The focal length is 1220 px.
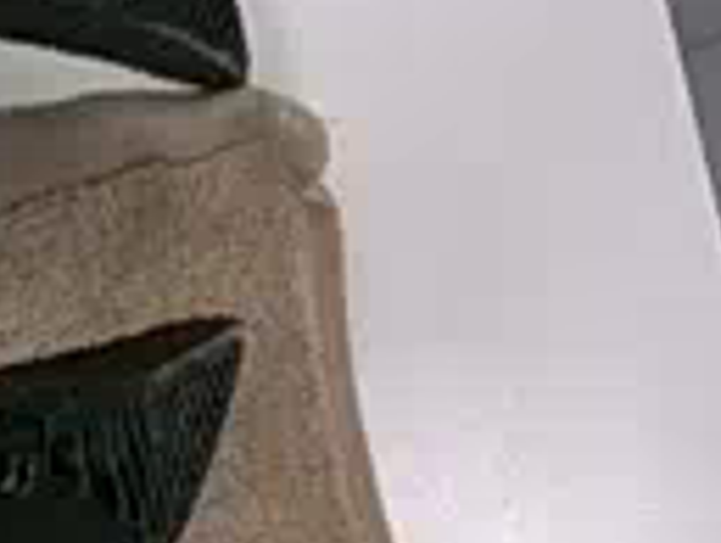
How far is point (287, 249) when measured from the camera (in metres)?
0.272

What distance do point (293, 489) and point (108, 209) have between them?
86 millimetres

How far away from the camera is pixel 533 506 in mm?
322

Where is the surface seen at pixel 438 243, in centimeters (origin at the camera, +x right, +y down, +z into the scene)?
(2.0, -0.7, 30.3)

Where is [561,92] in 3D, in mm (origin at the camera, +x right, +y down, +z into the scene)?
(54, -48, 323)

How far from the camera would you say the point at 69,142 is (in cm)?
22.8

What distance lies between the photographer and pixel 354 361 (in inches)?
11.40

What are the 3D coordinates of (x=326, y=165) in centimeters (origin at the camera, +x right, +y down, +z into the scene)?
(-0.6, -2.4, 27.7)

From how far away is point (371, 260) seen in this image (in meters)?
0.292

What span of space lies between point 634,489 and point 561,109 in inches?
4.35

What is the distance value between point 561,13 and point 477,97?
38mm

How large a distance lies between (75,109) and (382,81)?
3.29 inches

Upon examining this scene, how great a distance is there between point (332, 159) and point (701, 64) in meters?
1.372

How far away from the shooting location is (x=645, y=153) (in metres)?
0.343

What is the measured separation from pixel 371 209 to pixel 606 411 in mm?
95

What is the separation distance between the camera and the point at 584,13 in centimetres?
32.8

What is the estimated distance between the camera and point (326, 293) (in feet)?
0.919

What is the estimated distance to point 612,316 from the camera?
1.102 feet
